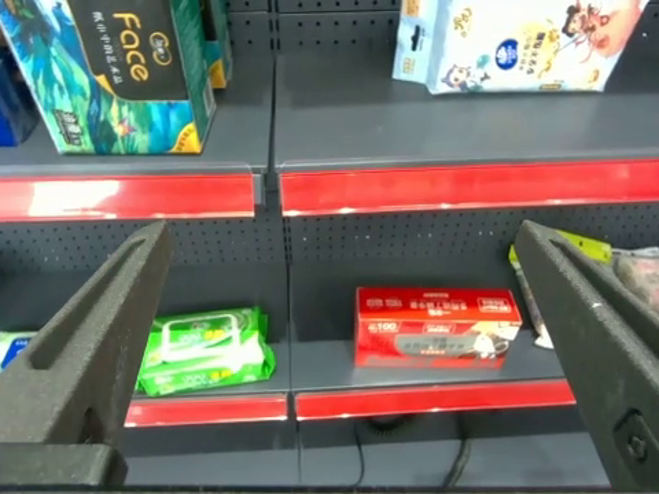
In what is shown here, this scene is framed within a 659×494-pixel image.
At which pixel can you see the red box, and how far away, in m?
(437, 327), 0.664 m

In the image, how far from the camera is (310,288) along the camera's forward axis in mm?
873

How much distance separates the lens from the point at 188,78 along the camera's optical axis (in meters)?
0.39

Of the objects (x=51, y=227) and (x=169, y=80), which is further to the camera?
(x=51, y=227)

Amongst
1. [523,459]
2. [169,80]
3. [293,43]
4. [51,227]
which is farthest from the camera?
[523,459]

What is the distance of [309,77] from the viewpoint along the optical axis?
1.901ft

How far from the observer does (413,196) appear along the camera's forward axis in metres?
0.43

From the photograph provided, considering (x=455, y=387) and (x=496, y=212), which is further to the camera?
(x=496, y=212)

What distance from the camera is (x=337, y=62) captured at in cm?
61.4

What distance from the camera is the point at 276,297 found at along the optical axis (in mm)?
857

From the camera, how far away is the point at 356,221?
0.87 meters

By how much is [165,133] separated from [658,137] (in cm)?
47.7

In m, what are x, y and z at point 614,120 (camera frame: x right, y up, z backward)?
(0.300, 0.134, -0.485)

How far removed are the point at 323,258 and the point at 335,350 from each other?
0.23 metres

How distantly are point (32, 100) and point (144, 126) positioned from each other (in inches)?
6.95

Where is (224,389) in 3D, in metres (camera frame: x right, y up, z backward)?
(-0.164, -0.222, -0.692)

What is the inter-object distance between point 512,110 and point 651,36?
1.124 feet

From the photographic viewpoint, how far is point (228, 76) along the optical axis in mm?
561
